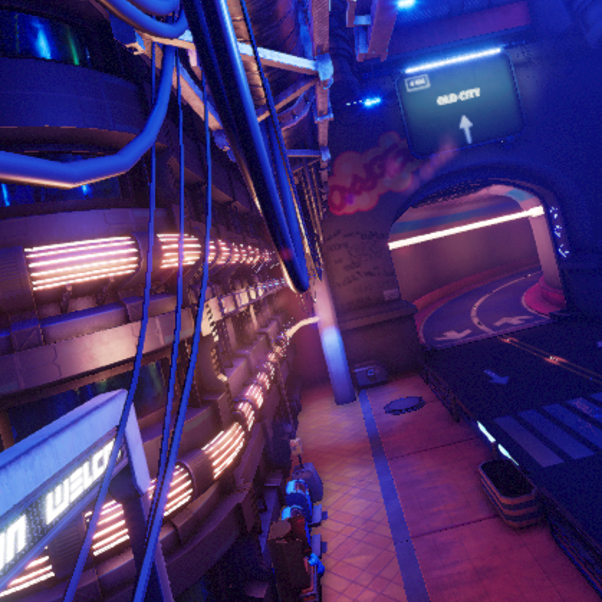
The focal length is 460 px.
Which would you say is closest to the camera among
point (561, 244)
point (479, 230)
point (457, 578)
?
point (457, 578)

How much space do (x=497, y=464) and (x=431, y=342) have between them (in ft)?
73.8

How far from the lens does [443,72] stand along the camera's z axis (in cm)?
2736

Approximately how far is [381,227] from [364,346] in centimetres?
772

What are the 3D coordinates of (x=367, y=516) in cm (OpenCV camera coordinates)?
(212, 660, 1498)

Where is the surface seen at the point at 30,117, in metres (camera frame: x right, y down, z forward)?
(-5.05, -3.50, 8.74)

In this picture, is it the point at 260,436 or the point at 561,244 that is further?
the point at 561,244

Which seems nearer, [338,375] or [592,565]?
[592,565]

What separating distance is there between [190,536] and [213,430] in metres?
2.10

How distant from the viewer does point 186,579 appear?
9.98m

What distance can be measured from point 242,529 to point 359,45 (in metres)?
10.6

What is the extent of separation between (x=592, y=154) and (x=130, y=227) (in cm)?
3011

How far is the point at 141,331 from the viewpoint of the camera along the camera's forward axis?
10.1 ft

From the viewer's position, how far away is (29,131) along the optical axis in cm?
885

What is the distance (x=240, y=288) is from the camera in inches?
780

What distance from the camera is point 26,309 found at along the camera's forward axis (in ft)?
29.1

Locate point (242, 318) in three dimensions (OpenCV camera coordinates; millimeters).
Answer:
(-2434, 635, 20012)

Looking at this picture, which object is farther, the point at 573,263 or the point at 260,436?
the point at 573,263

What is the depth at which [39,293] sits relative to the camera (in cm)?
866

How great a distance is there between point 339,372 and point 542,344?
13.1 meters

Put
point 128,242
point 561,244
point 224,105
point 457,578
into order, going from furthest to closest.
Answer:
point 561,244 → point 457,578 → point 128,242 → point 224,105

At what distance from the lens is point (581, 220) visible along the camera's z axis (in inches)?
1149

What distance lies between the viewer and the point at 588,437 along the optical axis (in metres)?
16.1
